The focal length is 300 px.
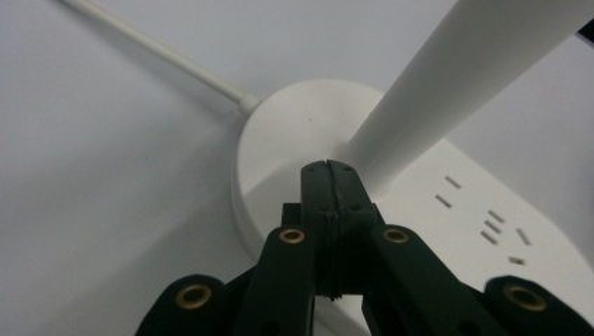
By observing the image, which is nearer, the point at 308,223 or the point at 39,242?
the point at 308,223

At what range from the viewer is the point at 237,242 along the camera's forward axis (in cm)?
13.1

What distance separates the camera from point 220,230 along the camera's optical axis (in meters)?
0.132

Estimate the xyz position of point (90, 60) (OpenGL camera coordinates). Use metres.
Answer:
(-0.105, 0.055, -0.154)

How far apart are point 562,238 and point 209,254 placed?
16.0 centimetres

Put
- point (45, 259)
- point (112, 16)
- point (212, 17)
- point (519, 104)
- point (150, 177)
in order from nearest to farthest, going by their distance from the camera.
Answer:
1. point (45, 259)
2. point (150, 177)
3. point (112, 16)
4. point (212, 17)
5. point (519, 104)

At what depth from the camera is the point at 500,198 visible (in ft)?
0.465

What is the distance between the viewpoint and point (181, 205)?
0.133 m

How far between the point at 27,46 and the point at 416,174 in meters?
0.197

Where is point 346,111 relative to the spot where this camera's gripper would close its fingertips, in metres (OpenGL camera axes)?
(0.013, 0.033, -0.029)

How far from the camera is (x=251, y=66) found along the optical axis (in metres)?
0.181

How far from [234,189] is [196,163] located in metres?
0.036

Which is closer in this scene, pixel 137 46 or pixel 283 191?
pixel 283 191

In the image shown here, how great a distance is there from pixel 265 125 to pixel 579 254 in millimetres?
153

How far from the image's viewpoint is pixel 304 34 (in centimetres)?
20.7

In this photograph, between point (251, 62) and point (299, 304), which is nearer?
point (299, 304)

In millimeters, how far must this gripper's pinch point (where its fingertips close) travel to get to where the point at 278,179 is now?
18

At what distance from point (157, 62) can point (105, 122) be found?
0.045 metres

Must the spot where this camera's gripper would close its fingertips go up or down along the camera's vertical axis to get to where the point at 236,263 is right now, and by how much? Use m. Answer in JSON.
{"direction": "down", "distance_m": 0.034}

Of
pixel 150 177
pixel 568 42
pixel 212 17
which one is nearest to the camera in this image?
pixel 150 177

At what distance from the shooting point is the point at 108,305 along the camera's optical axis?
109 millimetres

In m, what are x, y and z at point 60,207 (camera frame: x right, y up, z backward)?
(-0.093, -0.016, -0.120)

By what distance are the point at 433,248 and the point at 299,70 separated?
5.03 inches

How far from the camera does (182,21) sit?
0.184 metres

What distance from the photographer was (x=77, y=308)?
10.6 centimetres

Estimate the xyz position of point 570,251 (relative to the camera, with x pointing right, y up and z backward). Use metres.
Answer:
(0.125, -0.038, -0.137)

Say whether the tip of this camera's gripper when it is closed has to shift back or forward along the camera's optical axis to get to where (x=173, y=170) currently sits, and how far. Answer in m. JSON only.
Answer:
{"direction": "forward", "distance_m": 0.026}
